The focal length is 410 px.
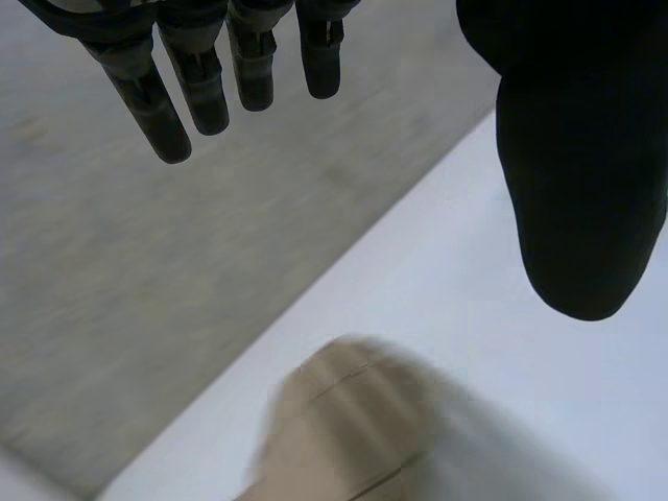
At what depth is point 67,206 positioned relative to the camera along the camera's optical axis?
52.8 cm

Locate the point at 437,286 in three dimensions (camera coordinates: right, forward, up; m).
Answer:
(0.107, 0.428, -0.034)

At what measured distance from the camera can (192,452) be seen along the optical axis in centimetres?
50.6

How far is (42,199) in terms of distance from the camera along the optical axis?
20.36 inches

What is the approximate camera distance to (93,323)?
55.4cm

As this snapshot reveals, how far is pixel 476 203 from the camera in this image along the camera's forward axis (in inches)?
20.00

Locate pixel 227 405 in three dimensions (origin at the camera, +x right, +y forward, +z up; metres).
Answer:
(-0.142, 0.535, -0.199)

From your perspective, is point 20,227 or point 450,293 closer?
point 450,293

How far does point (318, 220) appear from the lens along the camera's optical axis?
2.153 feet

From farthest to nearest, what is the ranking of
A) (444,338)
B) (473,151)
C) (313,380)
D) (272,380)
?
(473,151)
(272,380)
(444,338)
(313,380)

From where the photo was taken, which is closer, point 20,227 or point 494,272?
point 494,272

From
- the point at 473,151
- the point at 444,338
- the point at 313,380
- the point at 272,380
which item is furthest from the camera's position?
the point at 473,151

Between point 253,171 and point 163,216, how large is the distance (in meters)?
0.14

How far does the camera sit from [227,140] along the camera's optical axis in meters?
0.59

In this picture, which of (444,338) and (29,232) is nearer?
(444,338)

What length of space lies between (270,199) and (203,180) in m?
0.10

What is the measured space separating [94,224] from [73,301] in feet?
0.35

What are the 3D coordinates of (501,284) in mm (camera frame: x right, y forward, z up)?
(149, 367, -27)

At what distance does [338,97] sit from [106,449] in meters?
0.63

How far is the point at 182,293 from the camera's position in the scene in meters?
0.59

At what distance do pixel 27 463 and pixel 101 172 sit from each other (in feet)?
1.32

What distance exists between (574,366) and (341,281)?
0.36 meters

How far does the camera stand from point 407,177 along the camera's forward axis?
70.6 centimetres
